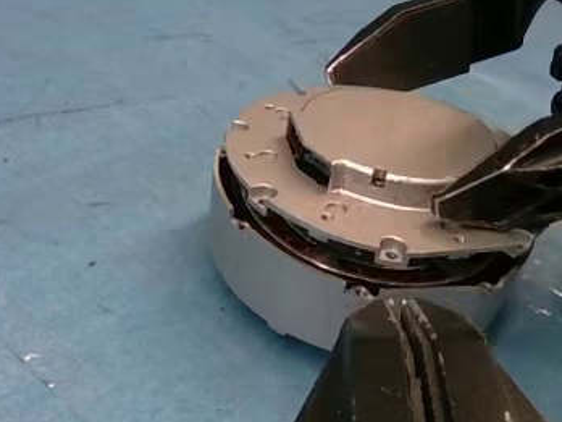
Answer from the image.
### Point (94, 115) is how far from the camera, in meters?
The range from the camera to point (94, 115) is 0.267 meters.

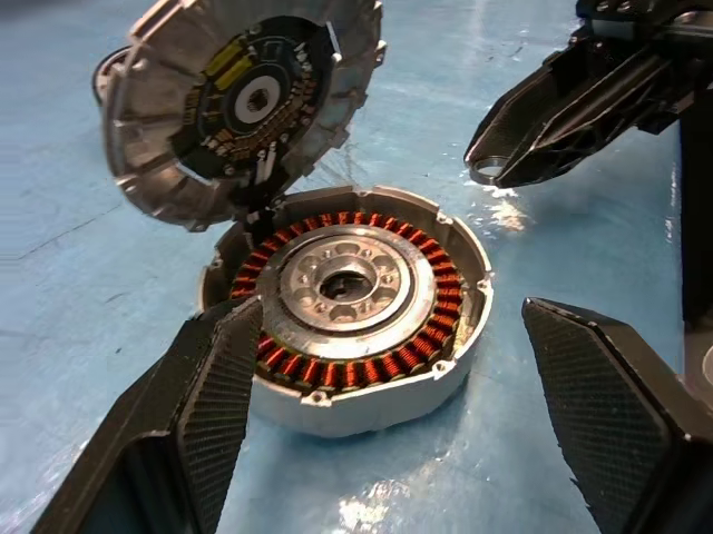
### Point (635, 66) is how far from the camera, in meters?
The range from the camera to point (635, 66) is 0.153 meters.

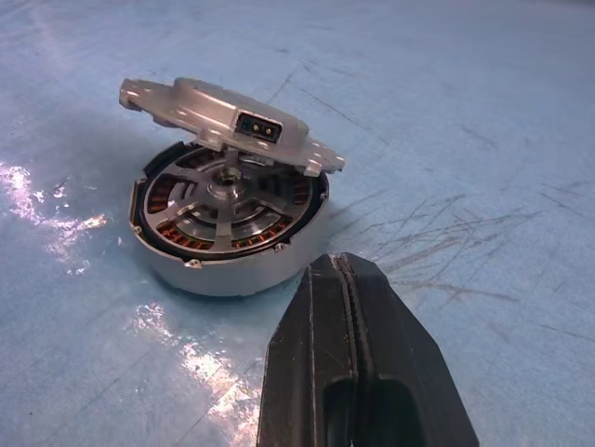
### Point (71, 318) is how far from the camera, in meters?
The range from the camera to point (71, 318) is 0.173 meters.

